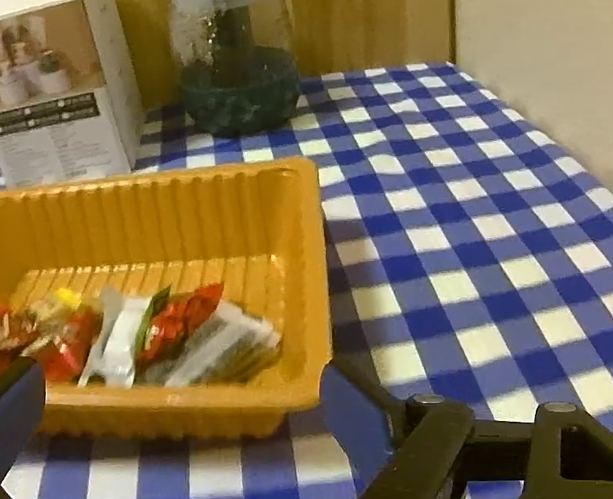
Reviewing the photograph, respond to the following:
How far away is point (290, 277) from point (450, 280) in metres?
0.108

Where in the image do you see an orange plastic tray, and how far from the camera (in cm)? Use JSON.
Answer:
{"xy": [152, 191], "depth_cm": 41.8}

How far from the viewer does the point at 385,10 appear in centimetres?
67.6

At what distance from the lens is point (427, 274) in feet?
1.336

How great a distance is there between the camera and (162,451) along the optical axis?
0.300 m

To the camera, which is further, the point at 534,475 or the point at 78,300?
the point at 78,300

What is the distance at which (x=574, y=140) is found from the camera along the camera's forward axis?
0.519 meters

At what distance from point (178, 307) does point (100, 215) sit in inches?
4.43

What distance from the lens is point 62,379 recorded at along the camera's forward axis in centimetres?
31.9

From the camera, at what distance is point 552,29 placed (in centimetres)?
50.9

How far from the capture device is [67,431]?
0.307m

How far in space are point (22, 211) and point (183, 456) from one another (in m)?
0.242

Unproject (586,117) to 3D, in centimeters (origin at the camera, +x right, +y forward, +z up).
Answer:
(25.7, 49.4, 11.3)

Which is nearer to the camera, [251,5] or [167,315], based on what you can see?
[167,315]

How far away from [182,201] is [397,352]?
18.4cm

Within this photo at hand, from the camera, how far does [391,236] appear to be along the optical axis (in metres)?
0.446

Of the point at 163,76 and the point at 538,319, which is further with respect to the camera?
the point at 163,76

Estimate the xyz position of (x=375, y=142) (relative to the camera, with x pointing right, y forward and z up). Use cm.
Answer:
(6.8, 57.0, 10.1)
